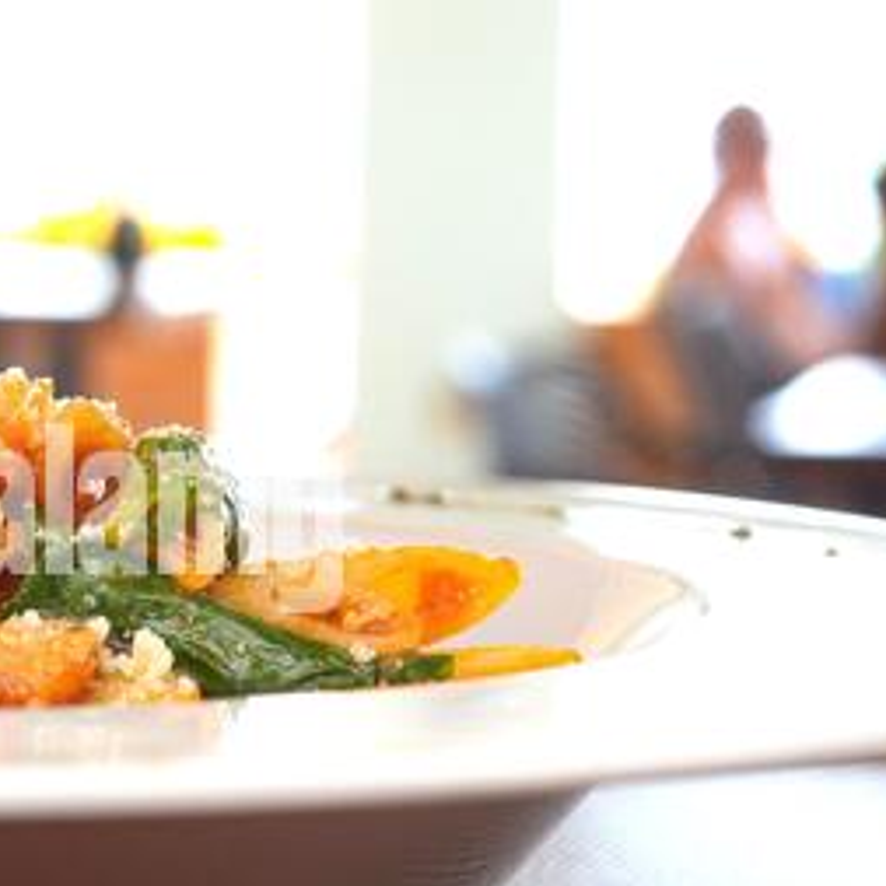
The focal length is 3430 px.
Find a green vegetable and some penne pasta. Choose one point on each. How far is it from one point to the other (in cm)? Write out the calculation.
Green vegetable: pixel (215, 635), depth ≈ 48.0 cm
Penne pasta: pixel (376, 597), depth ≈ 50.8 cm
Offset in the image plane ≈ 2.5 cm
Depth offset = 50.8 - 48.0 = 2.8 cm
Total distance = √(offset in the image plane² + depth offset²) = √(2.5² + 2.8²) = 3.8 cm
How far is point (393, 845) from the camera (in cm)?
40.3
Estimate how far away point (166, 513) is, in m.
0.489
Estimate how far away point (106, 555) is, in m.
0.481
